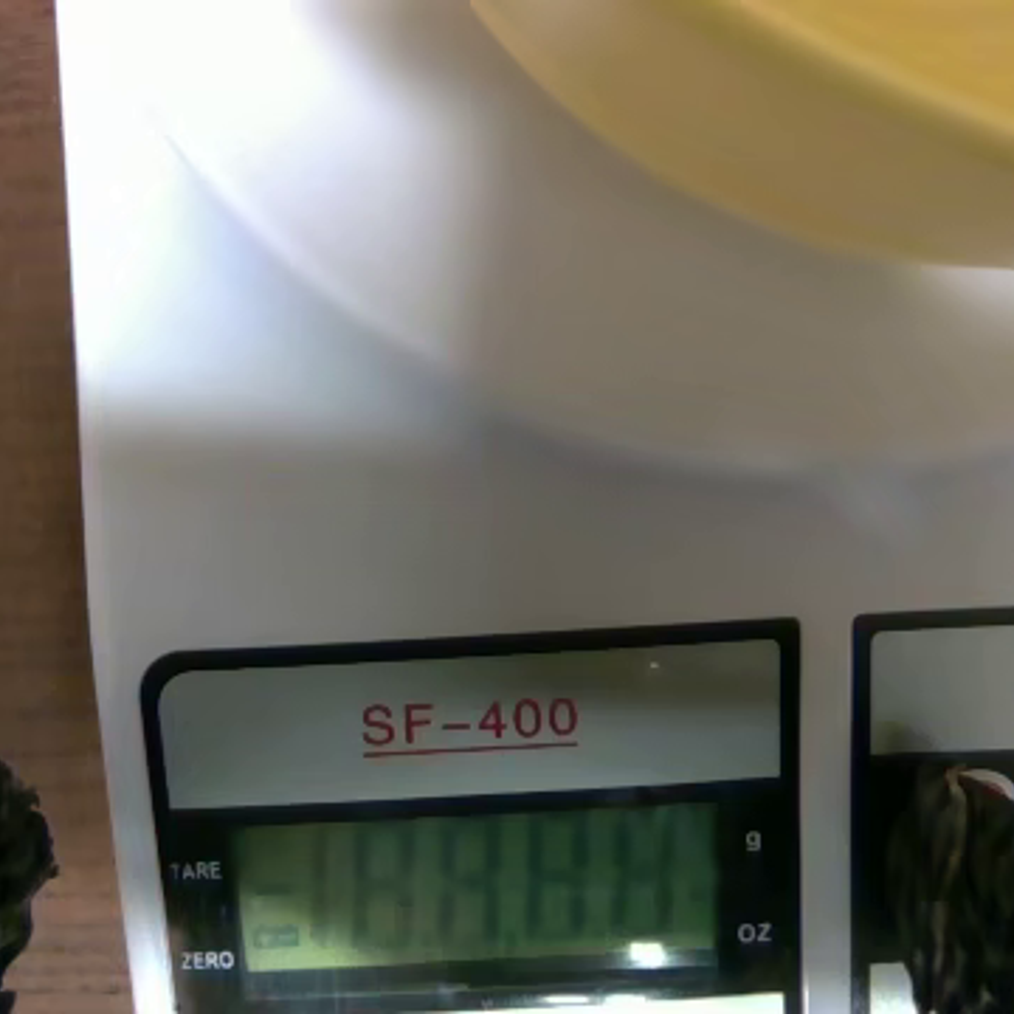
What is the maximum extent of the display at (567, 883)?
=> 5.1 centimeters
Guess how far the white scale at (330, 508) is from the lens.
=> 9.3 centimeters
